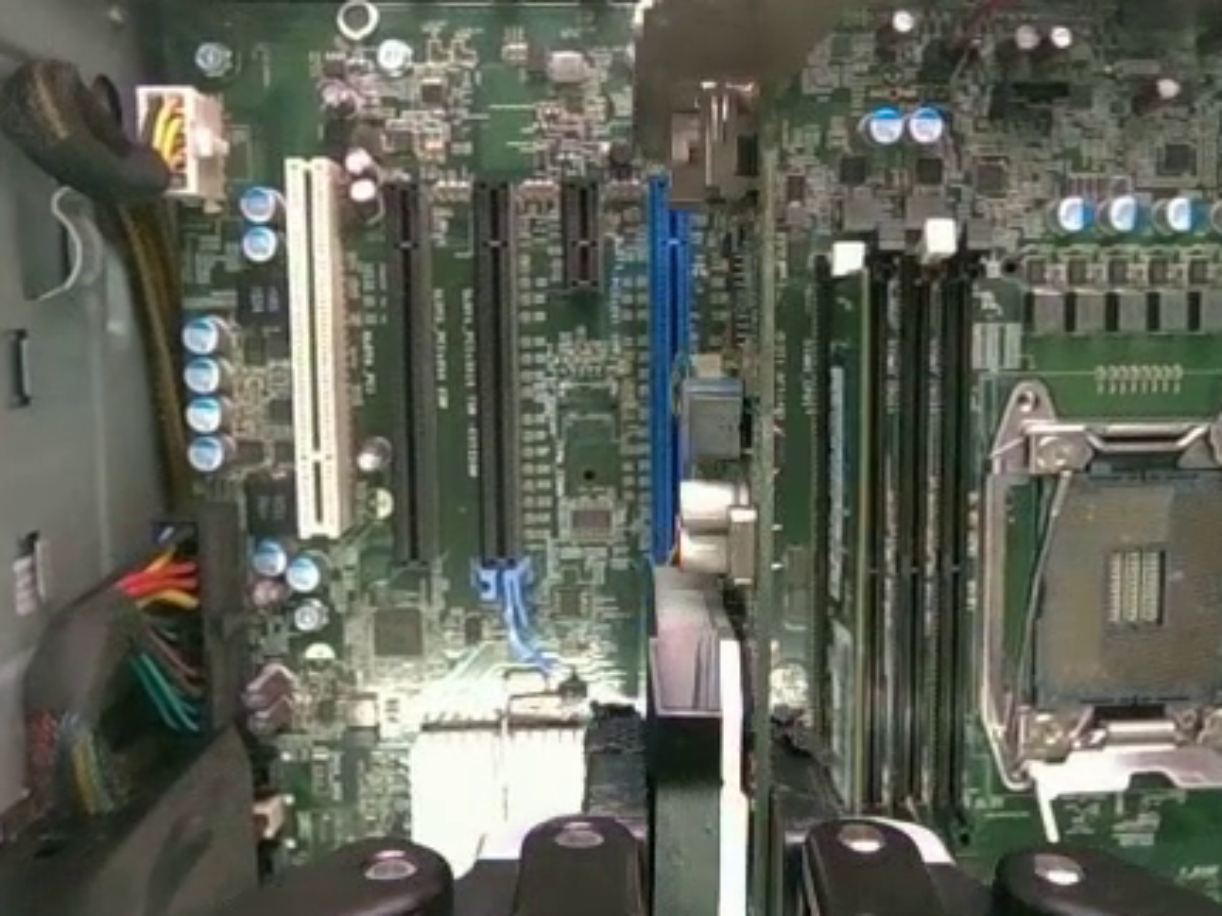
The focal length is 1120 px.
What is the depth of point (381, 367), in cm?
26.5
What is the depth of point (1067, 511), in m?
0.27
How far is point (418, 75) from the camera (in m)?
0.26
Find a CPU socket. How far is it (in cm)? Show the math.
Location: (1138, 630)
Opposite edges: (1136, 421), (1136, 775)
Size in the image = 775 - 421 = 354 px
Actual size ≈ 8.7 cm
Depth = focal length · actual size / size in the image = 1120 · 8.7 / 354 = 27.5 cm
